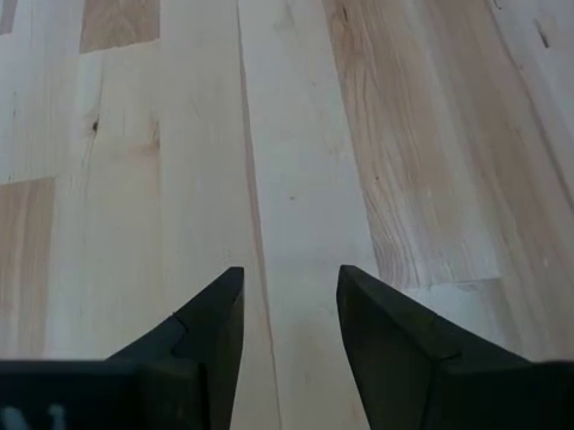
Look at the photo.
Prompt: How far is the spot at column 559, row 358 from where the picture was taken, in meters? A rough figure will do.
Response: Close to 0.14m.

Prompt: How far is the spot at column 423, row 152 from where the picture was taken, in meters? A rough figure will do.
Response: Close to 0.17m.

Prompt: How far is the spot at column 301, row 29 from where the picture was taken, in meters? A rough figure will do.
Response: Close to 0.20m.

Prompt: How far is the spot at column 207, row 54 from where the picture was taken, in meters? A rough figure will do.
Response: Close to 0.20m.

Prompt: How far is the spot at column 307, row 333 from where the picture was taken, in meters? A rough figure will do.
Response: Close to 0.15m.

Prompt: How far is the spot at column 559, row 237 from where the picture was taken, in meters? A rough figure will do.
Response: Close to 0.15m.

